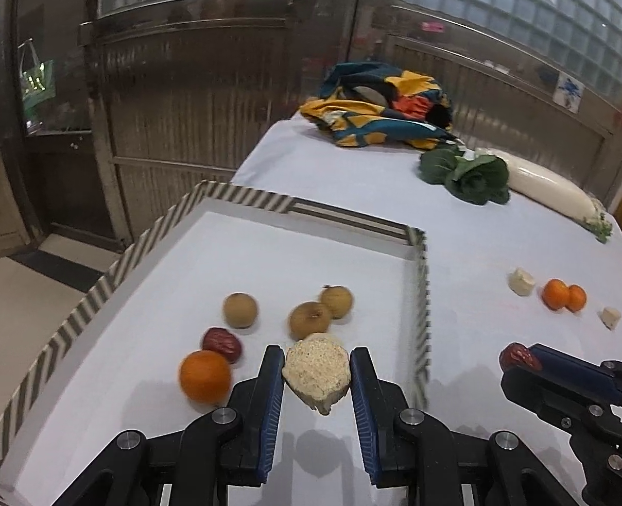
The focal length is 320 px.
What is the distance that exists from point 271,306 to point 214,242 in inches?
3.64

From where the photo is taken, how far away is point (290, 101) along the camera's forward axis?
0.716 metres

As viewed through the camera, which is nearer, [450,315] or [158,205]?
[450,315]

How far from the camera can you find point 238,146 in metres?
0.824

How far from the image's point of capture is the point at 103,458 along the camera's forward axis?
0.169ft

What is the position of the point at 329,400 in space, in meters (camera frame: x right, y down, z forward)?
(0.006, 0.052, 0.104)

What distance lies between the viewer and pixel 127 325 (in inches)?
7.93

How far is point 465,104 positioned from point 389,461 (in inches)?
30.20

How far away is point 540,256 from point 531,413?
0.829ft

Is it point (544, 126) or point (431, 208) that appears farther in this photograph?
point (544, 126)

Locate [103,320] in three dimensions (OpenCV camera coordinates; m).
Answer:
(-0.152, 0.045, 0.192)

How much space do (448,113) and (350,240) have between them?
1.553 feet

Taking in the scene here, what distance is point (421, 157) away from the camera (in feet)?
1.510

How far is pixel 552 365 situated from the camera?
0.111 metres

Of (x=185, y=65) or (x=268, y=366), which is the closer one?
(x=268, y=366)

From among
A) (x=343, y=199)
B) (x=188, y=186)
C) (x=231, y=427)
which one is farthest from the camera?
(x=188, y=186)

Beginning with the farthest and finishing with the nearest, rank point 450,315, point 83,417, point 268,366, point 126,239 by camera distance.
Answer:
point 126,239 → point 450,315 → point 83,417 → point 268,366

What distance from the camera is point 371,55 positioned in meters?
0.602

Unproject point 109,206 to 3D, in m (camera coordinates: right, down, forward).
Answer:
(-0.782, -0.196, 1.050)

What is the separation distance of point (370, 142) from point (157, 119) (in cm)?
65.6

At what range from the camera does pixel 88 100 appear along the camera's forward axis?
0.781 m

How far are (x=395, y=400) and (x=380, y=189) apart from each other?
0.358 m

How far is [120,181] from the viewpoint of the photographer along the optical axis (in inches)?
38.46
